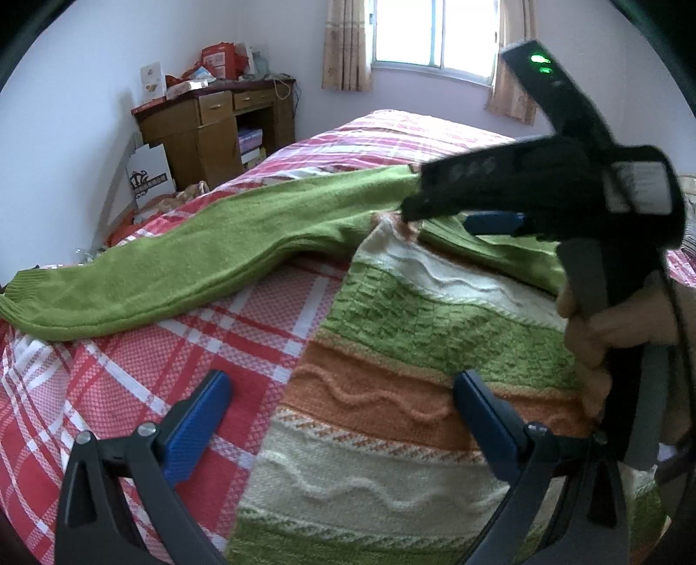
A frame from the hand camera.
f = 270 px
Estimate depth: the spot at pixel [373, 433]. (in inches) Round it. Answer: 3in
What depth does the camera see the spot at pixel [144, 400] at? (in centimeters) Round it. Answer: 9cm
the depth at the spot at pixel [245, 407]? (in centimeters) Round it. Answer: 9cm
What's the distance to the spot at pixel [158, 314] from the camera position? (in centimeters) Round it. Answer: 12cm
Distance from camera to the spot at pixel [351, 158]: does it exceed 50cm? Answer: Nope
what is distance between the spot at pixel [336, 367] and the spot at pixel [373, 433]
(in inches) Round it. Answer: 1in
